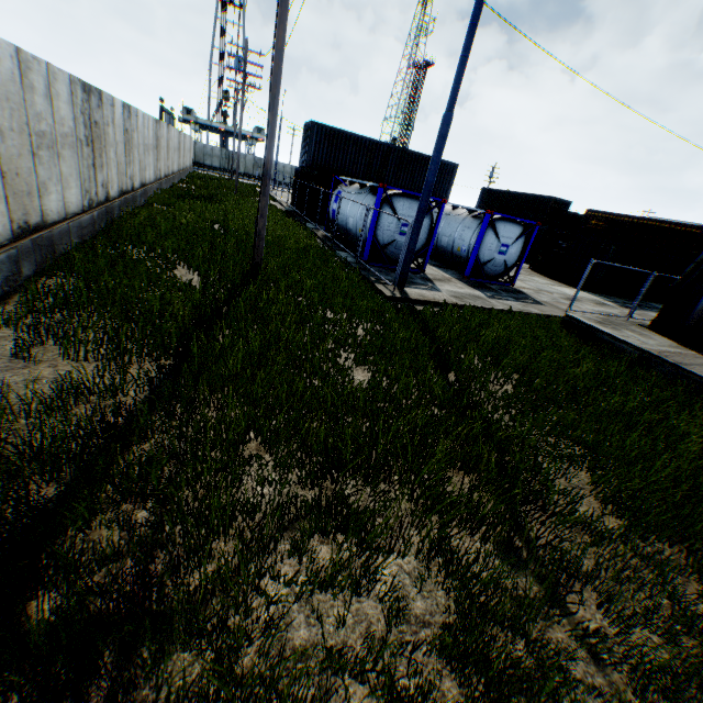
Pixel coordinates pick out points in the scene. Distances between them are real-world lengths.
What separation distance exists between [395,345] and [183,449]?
4.77 metres

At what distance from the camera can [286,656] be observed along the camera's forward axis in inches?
95.2

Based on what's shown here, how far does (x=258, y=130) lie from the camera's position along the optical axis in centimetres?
6325

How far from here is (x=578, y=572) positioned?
327 cm

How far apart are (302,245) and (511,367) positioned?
9.88 meters

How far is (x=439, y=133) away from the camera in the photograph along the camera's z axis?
10031mm

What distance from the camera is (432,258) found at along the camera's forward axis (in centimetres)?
1989

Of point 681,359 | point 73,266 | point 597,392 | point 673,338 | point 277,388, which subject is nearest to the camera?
point 277,388

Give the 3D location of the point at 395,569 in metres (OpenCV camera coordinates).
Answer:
(0.40, 1.95, 3.14)

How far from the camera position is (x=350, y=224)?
16078 mm

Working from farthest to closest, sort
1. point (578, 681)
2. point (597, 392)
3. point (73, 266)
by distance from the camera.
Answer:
1. point (73, 266)
2. point (597, 392)
3. point (578, 681)

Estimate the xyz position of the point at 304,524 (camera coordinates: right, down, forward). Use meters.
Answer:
(-0.41, 1.52, 3.08)

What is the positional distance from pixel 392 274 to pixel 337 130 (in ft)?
54.6

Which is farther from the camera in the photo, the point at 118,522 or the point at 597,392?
the point at 597,392

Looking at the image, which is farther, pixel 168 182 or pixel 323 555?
pixel 168 182

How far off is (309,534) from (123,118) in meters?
15.2

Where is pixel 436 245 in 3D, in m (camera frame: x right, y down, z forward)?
(4.54, -5.65, 18.75)

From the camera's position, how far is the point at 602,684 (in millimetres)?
2674

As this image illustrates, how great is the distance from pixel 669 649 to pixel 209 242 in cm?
1271

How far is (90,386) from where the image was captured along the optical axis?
4.10 metres

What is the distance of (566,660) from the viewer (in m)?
2.68

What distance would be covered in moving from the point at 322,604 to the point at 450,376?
4.42 metres
